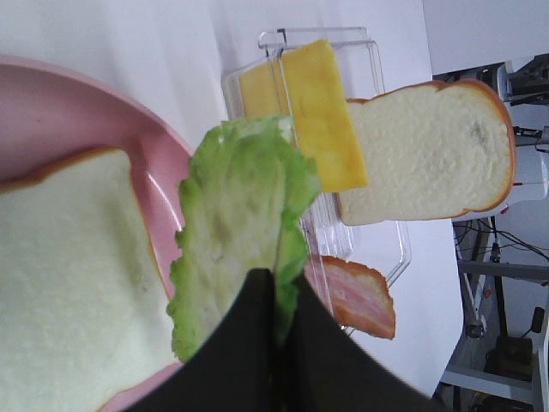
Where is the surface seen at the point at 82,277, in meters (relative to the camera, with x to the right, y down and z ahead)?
(-0.075, 0.036, 0.168)

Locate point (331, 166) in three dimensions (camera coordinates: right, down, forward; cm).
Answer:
(3.2, -1.1, 23.0)

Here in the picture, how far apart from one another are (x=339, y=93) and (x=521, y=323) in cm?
376.7

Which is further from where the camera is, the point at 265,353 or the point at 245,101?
the point at 245,101

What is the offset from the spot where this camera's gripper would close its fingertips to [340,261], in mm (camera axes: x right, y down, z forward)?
(40, 12, 128)

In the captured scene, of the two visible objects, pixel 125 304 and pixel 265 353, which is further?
pixel 125 304

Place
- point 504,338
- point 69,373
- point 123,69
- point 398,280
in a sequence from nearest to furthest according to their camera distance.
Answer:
point 69,373, point 123,69, point 398,280, point 504,338

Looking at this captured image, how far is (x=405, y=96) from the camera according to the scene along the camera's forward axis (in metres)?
0.305

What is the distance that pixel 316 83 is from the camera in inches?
8.66

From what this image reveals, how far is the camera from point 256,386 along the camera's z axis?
65mm

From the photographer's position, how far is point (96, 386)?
171mm

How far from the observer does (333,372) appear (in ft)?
0.229

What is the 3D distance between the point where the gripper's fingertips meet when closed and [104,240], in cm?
8.8

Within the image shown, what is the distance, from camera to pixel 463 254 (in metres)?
2.672

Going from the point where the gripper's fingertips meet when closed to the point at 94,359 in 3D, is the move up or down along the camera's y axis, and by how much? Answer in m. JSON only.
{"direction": "down", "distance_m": 0.037}

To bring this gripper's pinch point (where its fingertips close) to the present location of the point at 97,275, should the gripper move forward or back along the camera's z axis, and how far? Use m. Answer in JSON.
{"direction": "forward", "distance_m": 0.052}

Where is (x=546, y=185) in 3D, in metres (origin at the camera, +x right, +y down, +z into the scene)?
(0.936, -0.004, 1.460)

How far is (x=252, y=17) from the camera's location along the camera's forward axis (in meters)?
0.294

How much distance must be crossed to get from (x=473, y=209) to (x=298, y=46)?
0.174 metres

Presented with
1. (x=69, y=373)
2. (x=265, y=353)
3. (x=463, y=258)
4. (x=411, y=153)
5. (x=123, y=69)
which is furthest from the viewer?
(x=463, y=258)

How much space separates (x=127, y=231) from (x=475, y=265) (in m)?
2.635

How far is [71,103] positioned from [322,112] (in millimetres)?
119

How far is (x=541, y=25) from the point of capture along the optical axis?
0.495 m

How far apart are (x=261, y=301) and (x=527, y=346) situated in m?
3.857

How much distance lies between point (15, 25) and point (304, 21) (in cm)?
22.1

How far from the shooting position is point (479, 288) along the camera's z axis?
9.507 ft

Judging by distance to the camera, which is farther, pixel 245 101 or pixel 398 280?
pixel 398 280
